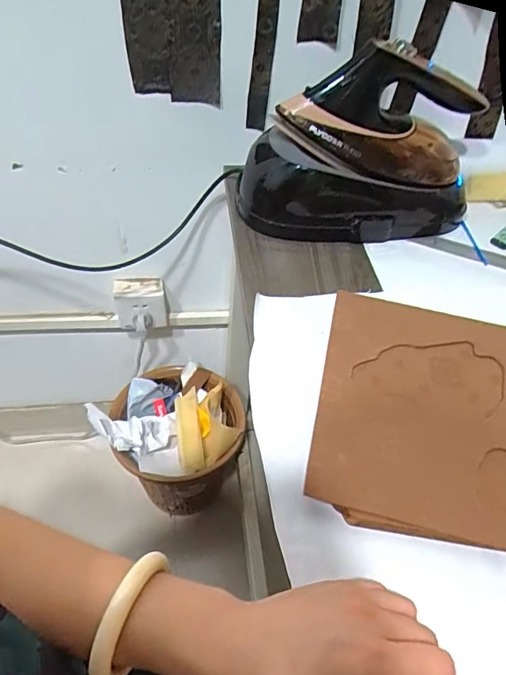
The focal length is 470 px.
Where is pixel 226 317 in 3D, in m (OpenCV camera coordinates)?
(-0.052, -0.040, 0.925)

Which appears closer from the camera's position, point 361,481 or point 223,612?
point 223,612

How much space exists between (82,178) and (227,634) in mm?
614

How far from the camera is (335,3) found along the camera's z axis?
57.6 centimetres

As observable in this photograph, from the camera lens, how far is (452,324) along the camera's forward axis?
50.7 centimetres

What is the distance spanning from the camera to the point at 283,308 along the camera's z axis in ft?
1.690

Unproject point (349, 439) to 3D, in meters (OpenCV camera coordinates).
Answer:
(0.083, 0.087, 0.407)

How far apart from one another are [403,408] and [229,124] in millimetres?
458

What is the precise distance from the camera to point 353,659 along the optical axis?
25.4cm

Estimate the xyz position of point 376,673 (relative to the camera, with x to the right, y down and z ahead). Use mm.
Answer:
(65, 176, 249)

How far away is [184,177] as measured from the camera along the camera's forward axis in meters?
0.741

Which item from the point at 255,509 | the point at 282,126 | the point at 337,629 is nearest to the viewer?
the point at 337,629

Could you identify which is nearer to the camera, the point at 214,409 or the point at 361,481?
the point at 361,481

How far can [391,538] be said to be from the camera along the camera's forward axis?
1.227ft

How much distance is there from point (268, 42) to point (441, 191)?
28.8 centimetres

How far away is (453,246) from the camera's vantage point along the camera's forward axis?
617mm

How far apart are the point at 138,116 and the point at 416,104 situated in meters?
0.391

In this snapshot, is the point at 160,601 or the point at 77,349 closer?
the point at 160,601

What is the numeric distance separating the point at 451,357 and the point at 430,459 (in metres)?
0.121

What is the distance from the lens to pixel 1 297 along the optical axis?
82.3 cm

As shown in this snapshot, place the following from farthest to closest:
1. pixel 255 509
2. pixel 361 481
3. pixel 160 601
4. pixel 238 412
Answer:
pixel 238 412
pixel 255 509
pixel 361 481
pixel 160 601

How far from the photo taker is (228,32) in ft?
1.841

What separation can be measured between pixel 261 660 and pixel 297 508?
0.122 metres
